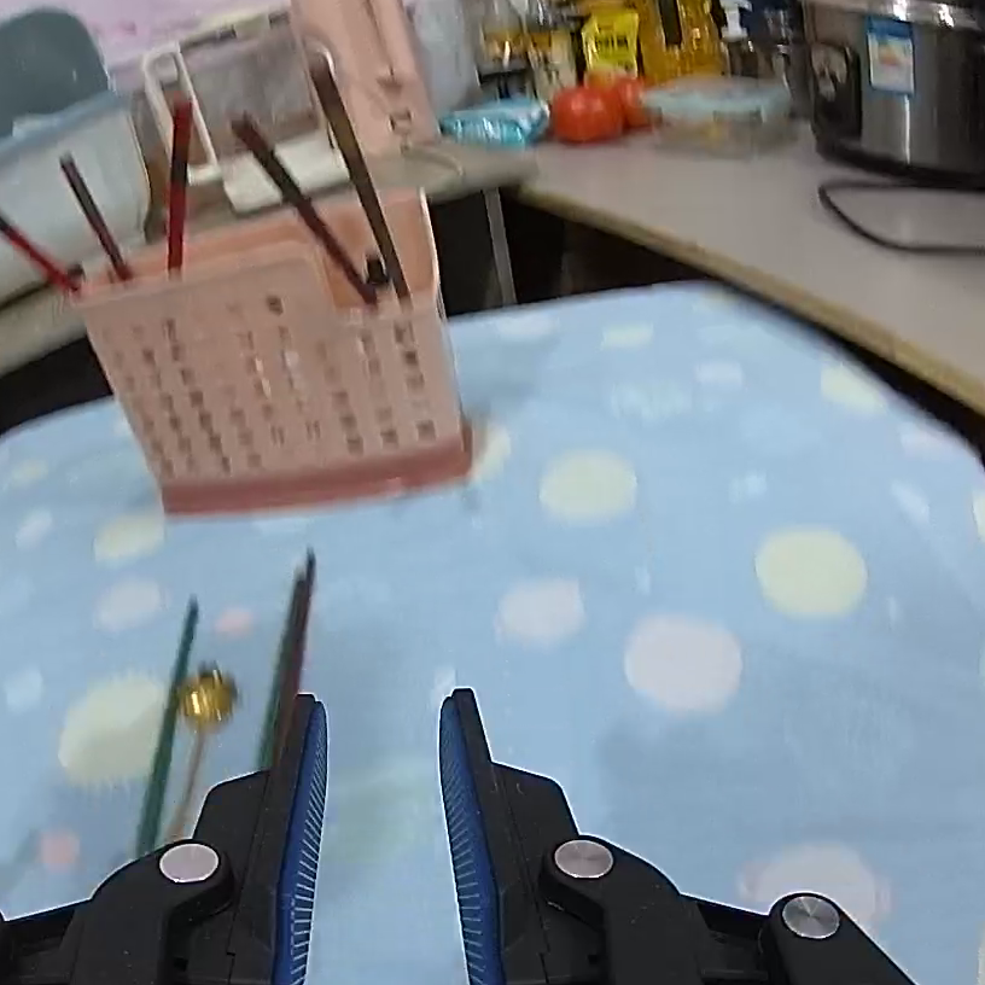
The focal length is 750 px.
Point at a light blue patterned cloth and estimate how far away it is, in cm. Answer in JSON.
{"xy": [722, 592], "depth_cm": 29.4}
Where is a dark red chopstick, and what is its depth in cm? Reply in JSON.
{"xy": [85, 199], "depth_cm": 37.6}
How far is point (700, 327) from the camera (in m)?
0.474
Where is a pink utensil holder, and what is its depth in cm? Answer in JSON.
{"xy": [258, 379], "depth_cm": 36.6}
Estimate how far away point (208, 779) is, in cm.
28.3
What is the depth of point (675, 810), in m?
0.227
